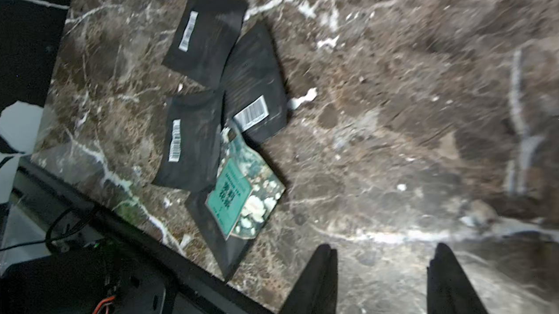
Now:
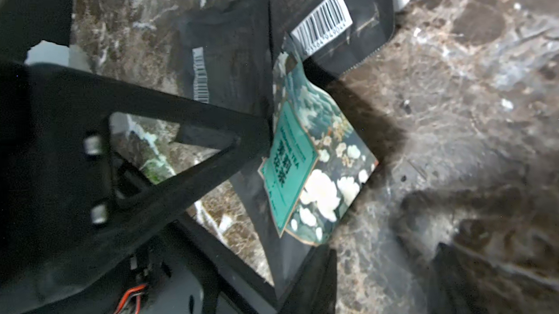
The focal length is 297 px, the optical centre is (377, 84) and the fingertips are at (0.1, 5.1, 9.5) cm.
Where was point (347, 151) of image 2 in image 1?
[269, 184]
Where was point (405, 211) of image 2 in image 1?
[294, 215]
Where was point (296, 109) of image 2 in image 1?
[238, 162]
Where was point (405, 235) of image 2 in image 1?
[294, 228]
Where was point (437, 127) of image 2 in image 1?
[310, 169]
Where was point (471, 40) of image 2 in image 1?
[325, 126]
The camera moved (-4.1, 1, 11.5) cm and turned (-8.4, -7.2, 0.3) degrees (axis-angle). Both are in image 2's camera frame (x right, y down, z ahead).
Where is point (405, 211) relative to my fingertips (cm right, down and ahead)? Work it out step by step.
Same point in image 1: (294, 215)
Lens distortion: small
With the camera's turn undone = (294, 215) rotated by (8.4, 7.2, -0.3) degrees = (337, 163)
Parallax in x = 337 − 405 = -68 px
Pixels from centre = 337 − 377 = -40 px
Depth = (focal length × move right − pixels from centre × move ahead) / parallax = (297 × (-4.1) − (-40) × 11.5) / (-68) = (-1217.7 − (-460)) / (-68) = -757.7 / (-68) = 11.1 cm
Right of the camera ≈ 1.1 cm
Down from the camera ≈ 4.5 cm
Offset = (right, down, depth) − fingertips = (1.1, 4.5, 11.1) − (0.1, 5.1, 9.5) = (1.0, -0.6, 1.6) cm
Is that point where the fingertips would close? no
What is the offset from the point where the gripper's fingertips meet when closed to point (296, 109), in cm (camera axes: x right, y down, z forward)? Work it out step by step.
Same point in image 1: (238, 162)
Lens distortion: small
With the camera's turn undone = (238, 162) rotated by (8.4, 7.2, -0.3) degrees = (284, 115)
Parallax in x = 284 − 296 = -12 px
Pixels from centre = 284 − 377 = -93 px
Depth = (focal length × move right − pixels from centre × move ahead) / parallax = (297 × (-4.1) − (-93) × 11.5) / (-12) = (-1217.7 − (-1069.5)) / (-12) = -148.2 / (-12) = 12.3 cm
Right of the camera = (x − centre x) × depth / focal length = (296 − 377) × 12.3 / 297 = -3.4 cm
Down from the camera = (y − centre y) × depth / focal length = (109 − 84) × 12.3 / 297 = 1.0 cm
Offset = (right, down, depth) − fingertips = (-3.4, 1.0, 12.3) − (0.1, 5.1, 9.5) = (-3.5, -4.1, 2.8) cm
Is that point where the fingertips would close? no
